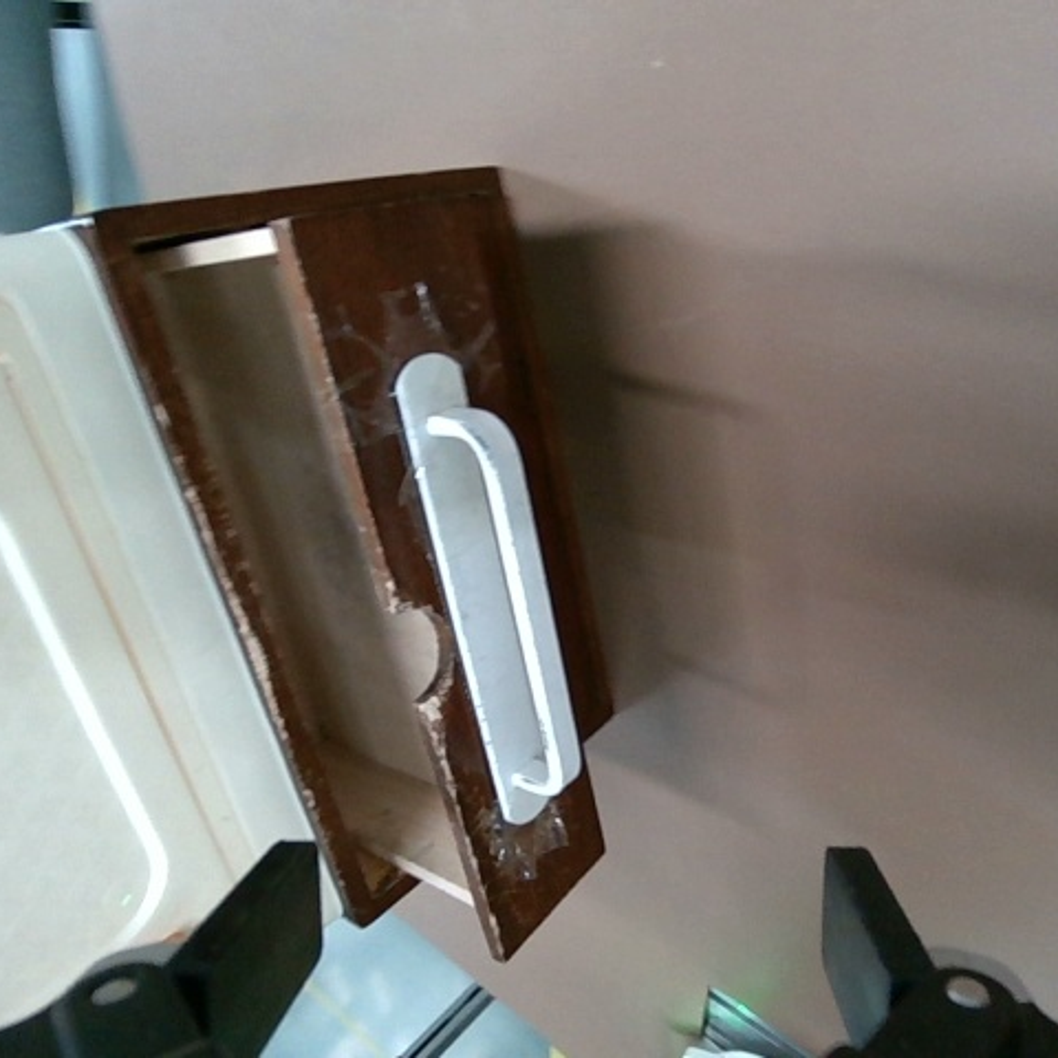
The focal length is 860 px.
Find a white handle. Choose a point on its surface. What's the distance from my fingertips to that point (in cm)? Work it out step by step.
Where the fingertips would meet: at (564, 815), depth ≈ 16.3 cm
White handle: at (468, 457), depth ≈ 33.8 cm
Forward = object depth - fingertip depth = 33.8 - 16.3 = 17.5 cm
Right of the fingertips ≈ -5.1 cm
Down from the fingertips ≈ -8.6 cm
Distance = √(forward² + right² + down²) = √(17.5² + (-5.1)² + (-8.6)²) = 20.2 cm
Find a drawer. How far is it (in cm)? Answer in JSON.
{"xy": [329, 287], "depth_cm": 28.7}
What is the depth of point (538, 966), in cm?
84.7
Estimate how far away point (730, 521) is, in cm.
45.3
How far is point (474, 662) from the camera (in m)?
0.36
